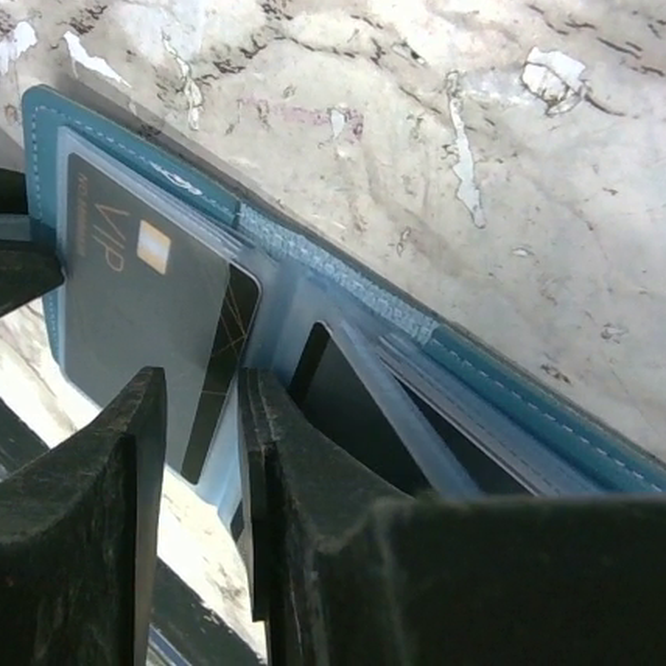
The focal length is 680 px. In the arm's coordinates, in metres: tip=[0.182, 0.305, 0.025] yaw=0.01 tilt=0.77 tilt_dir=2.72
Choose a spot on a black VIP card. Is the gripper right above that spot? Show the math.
Black VIP card: at (159, 301)
Going straight down, the gripper lands at: (215, 371)
Gap right in the image ~ -0.016 m
Gap up in the image ~ 0.013 m
Image right, in the arm's axes = (cos(yaw), sin(yaw)) = (cos(0.01), sin(0.01)) = (1.000, 0.010)
Image up, in the arm's axes = (-sin(yaw), cos(yaw)) = (-0.010, 1.000)
Move = gap right * image right + gap up * image up = -0.016 * (1.000, 0.010) + 0.013 * (-0.010, 1.000) = (-0.016, 0.013) m
Target = tip + move = (0.182, 0.305) + (-0.016, 0.013) = (0.166, 0.318) m
Distance to move = sqrt((-0.016)**2 + 0.013**2) = 0.021 m
Lined up (within 0.02 m)? 0.021 >= 0.02, so no
